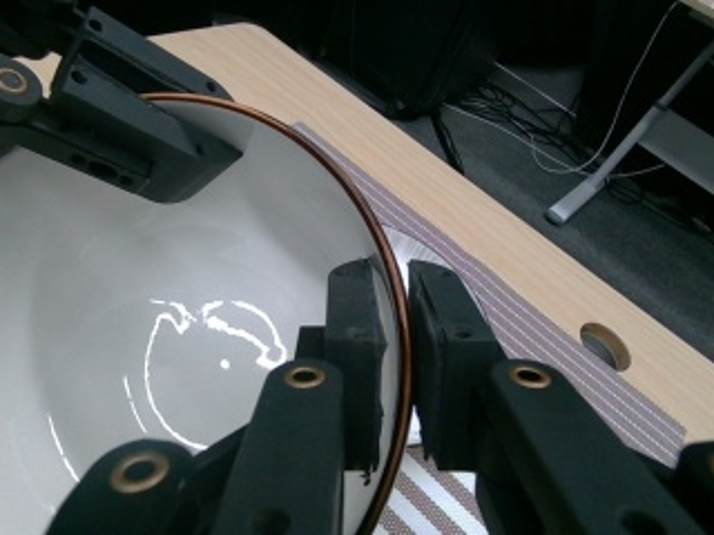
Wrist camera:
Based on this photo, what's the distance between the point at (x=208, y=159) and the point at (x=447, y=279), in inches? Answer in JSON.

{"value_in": 2.4}

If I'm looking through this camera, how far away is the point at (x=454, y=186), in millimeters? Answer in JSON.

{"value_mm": 516}

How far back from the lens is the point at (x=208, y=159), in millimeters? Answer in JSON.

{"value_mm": 110}

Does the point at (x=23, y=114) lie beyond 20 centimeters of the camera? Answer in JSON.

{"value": false}

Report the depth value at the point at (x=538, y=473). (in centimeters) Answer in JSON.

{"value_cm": 5.1}

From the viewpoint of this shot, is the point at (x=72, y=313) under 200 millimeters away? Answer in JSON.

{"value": true}

